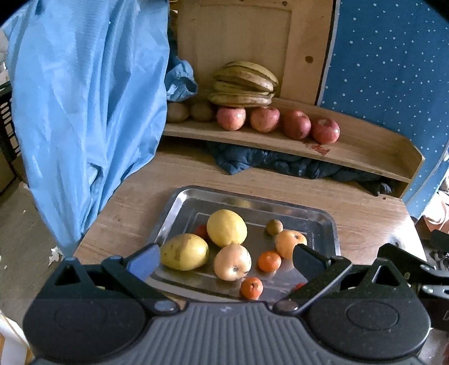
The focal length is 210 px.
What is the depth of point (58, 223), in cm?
28.4
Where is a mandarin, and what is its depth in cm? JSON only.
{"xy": [269, 261], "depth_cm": 27.9}
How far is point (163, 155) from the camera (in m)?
0.484
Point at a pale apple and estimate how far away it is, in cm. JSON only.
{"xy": [232, 262], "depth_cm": 25.8}
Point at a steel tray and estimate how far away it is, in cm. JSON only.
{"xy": [179, 204], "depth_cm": 37.2}
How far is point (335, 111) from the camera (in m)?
0.430
